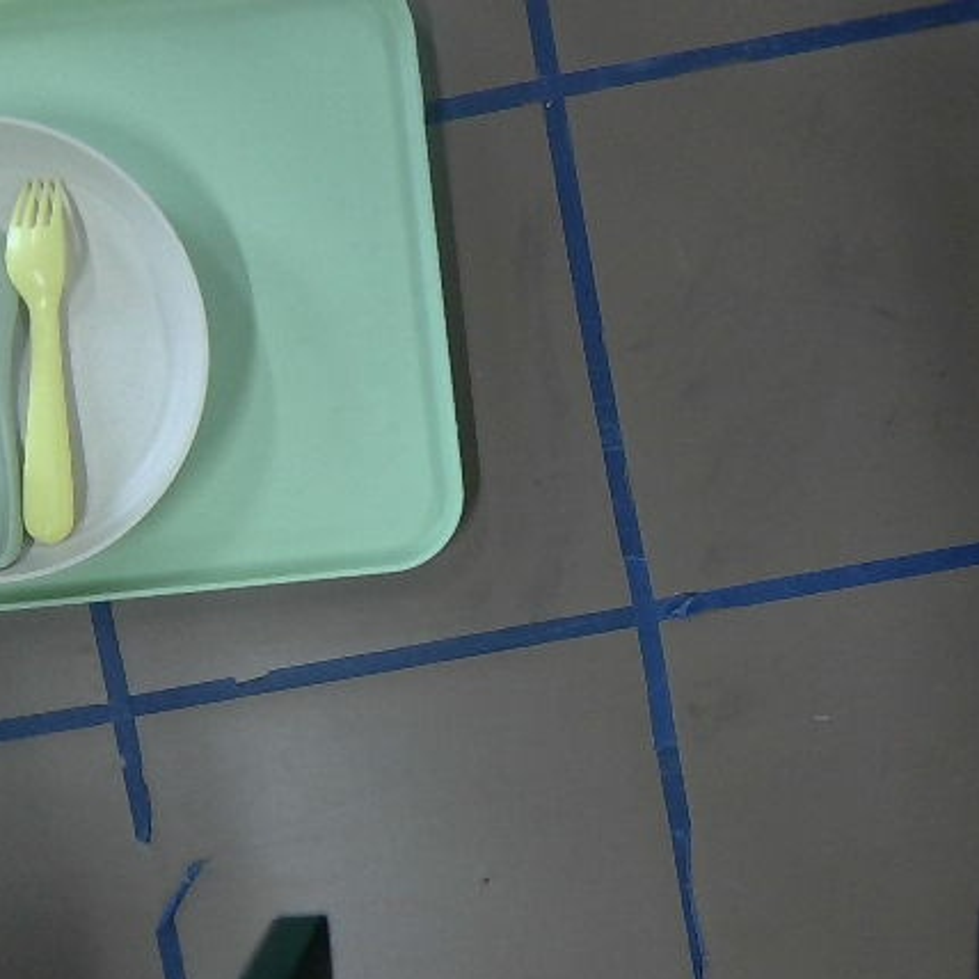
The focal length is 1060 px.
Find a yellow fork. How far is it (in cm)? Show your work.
Position in the image: (40, 218)
Opposite edges: (35, 181), (43, 540)
Apparent size = √((43 − 35)² + (540 − 181)²) = 359 px
Real size ≈ 15.9 cm
Depth = focal length × real size ÷ apparent size = 1060 × 15.9 ÷ 359 = 46.9 cm
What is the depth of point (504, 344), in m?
0.47
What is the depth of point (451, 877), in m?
0.49
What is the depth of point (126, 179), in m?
0.45
